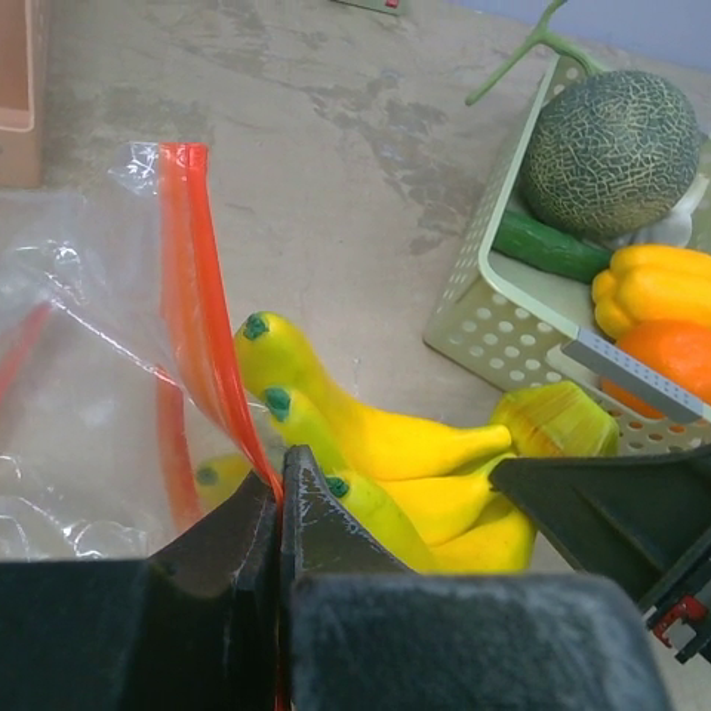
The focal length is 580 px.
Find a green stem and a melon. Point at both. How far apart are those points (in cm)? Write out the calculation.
Green stem: at (541, 36), depth ~ 43.2 cm
Melon: at (613, 151), depth ~ 36.2 cm
Offset across the image ~ 11.5 cm
Depth offset = 43.2 - 36.2 = 7.0 cm
Distance = sqrt(offset across the image**2 + depth offset**2) = sqrt(11.5**2 + 7.0**2) = 13.5 cm
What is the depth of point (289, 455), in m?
0.140
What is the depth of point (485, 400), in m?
0.365
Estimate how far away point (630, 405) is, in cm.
32.7
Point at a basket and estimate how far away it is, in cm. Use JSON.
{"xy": [511, 322], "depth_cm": 31.0}
